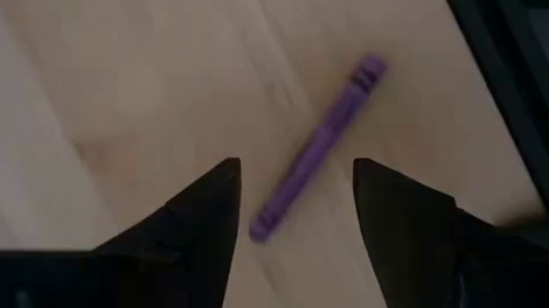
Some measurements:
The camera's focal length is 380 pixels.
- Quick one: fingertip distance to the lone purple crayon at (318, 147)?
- around 30 mm
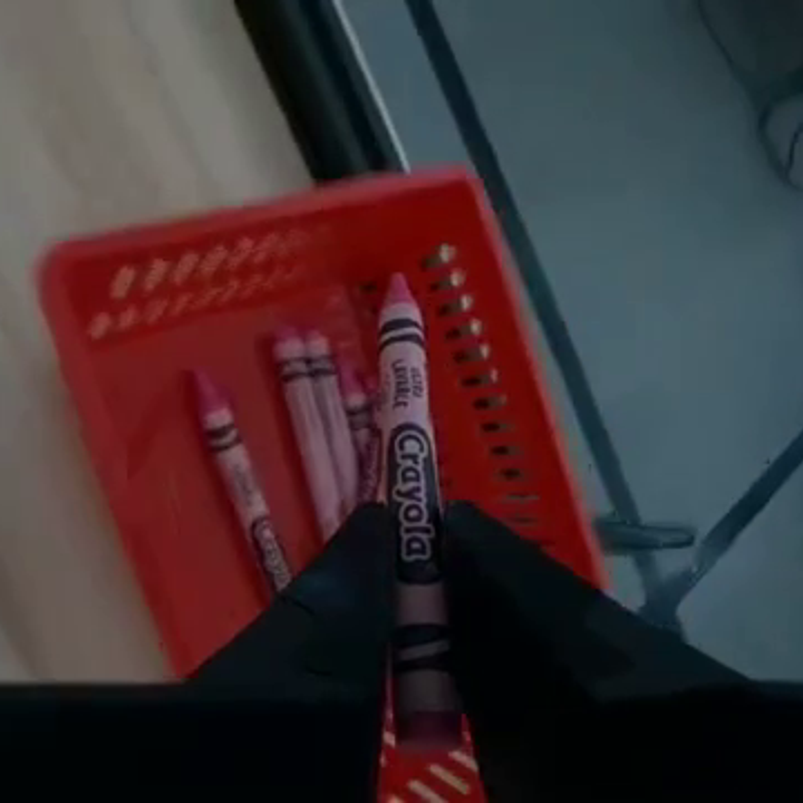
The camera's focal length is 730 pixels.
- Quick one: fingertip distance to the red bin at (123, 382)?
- around 112 mm
